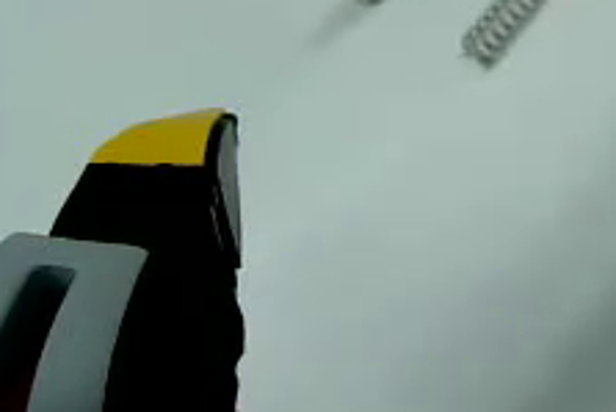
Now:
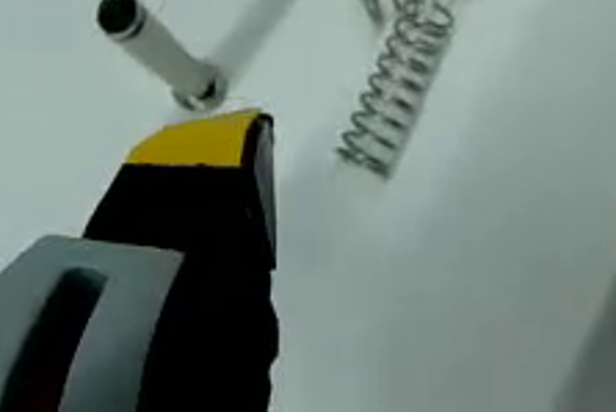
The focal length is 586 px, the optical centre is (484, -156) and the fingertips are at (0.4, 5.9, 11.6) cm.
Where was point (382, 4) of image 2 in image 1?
out of view
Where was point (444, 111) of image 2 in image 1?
[537, 44]
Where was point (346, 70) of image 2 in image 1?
out of view
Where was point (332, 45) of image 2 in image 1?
out of view
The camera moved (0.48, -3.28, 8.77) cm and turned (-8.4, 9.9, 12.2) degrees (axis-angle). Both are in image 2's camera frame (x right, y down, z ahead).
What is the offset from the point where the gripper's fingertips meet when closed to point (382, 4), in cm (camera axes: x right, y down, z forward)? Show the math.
Match in image 1: out of view, so can't triangulate
Depth by eye ≈ 17.5 cm
Right of the camera ≈ -3.2 cm
Down from the camera ≈ 5.0 cm
From the fingertips = (right, down, depth) - fingertips = (-3.2, 5.0, 17.5) - (0.4, 5.9, 11.6) = (-3.6, -0.9, 5.9) cm
Between the fingers? no
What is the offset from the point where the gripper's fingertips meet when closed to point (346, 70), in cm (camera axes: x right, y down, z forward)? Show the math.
Match in image 1: out of view, so can't triangulate
Depth by eye ≈ 15.9 cm
Right of the camera ≈ -4.0 cm
Down from the camera ≈ 6.6 cm
From the fingertips = (right, down, depth) - fingertips = (-4.0, 6.6, 15.9) - (0.4, 5.9, 11.6) = (-4.4, 0.7, 4.3) cm
Between the fingers? no
